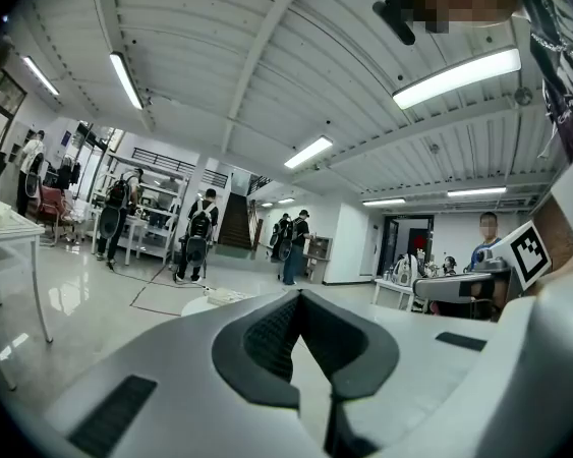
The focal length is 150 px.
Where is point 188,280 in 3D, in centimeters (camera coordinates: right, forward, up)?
(-169.6, 239.8, -90.8)

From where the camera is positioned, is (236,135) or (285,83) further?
(236,135)

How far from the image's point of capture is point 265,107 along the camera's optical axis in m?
1.914

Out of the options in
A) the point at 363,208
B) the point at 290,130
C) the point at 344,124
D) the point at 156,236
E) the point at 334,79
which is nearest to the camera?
the point at 334,79

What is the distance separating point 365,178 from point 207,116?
148.48 inches

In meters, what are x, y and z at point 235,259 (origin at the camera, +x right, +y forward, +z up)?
(-1.345, 3.963, -0.800)

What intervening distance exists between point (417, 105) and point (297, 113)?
1.647m

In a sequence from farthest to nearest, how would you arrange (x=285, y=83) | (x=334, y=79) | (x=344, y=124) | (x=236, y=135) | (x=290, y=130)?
(x=236, y=135)
(x=290, y=130)
(x=344, y=124)
(x=285, y=83)
(x=334, y=79)

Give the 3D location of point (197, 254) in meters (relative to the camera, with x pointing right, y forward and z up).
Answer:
(-1.391, 2.249, -0.420)

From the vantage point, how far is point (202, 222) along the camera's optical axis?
7.420 feet

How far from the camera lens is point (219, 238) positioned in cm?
570.8

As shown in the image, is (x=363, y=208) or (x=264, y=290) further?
(x=363, y=208)

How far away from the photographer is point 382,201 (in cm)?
343.1

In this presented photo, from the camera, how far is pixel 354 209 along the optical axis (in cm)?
442.5

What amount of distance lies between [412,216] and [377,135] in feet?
12.884

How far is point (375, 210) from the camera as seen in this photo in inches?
195.11

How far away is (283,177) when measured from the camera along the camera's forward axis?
14.038 ft

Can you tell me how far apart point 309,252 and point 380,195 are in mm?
2685

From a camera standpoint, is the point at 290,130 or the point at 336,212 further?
the point at 336,212

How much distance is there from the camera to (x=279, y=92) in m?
1.574

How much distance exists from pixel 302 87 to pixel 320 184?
3.196 meters

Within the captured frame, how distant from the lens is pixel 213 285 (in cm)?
253.6

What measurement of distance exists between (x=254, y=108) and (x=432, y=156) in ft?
10.163
